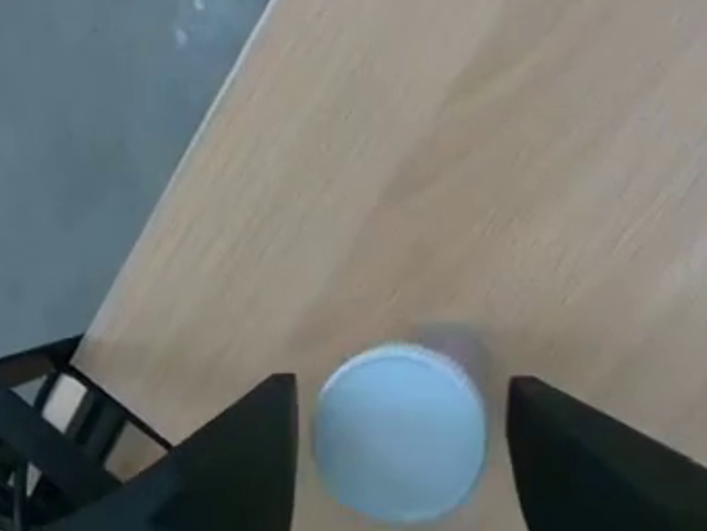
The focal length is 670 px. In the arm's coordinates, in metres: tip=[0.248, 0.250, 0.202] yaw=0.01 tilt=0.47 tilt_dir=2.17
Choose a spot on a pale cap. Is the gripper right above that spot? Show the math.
Pale cap: at (399, 434)
Spot straight below the gripper: (405, 403)
Offset right in the image ≈ 0.002 m
Offset up in the image ≈ -0.003 m
Image right, in the arm's axes = (cos(yaw), sin(yaw)) = (cos(0.01), sin(0.01)) = (1.000, 0.010)
Image up, in the arm's axes = (-sin(yaw), cos(yaw)) = (-0.010, 1.000)
Move = offset right × image right + offset up × image up = 0.002 × (1.000, 0.010) + (-0.003) × (-0.010, 1.000) = (0.002, -0.003) m
Target = tip + move = (0.248, 0.250) + (0.002, -0.003) = (0.250, 0.247) m
Distance to move = √(0.002² + (-0.003)²) = 0.004 m
Lined up (within 0.02 m)? 0.004 < 0.02, so yes
